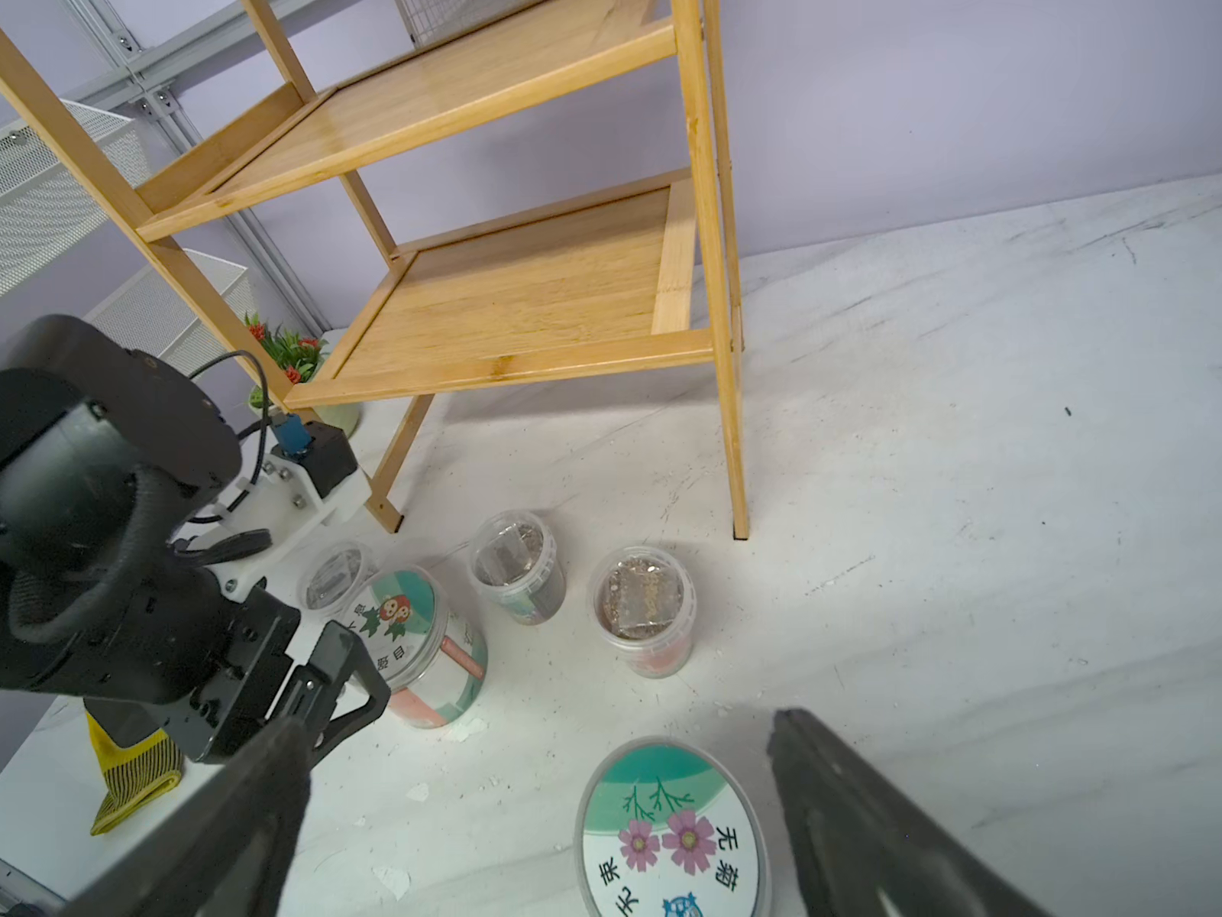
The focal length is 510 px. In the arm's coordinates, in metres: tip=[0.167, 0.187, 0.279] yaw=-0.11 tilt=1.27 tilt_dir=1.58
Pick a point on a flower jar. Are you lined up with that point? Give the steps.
Flower jar: at (672, 834)
Going straight down, the gripper lands at: (697, 885)
Gap right in the image ≈ -0.008 m
Gap up in the image ≈ 0.017 m
Image right, in the arm's axes = (cos(yaw), sin(yaw)) = (cos(-0.11), sin(-0.11)) = (0.994, -0.110)
Image up, in the arm's axes = (-sin(yaw), cos(yaw)) = (0.110, 0.994)
Move = gap right · image right + gap up · image up = -0.008 · (0.994, -0.110) + 0.017 · (0.110, 0.994) = (-0.006, 0.018) m
Target = tip + move = (0.167, 0.187) + (-0.006, 0.018) = (0.161, 0.205) m
Length of the move = √((-0.006)² + 0.018²) = 0.019 m
Lined up (within 0.02 m)? 0.019 < 0.02, so yes
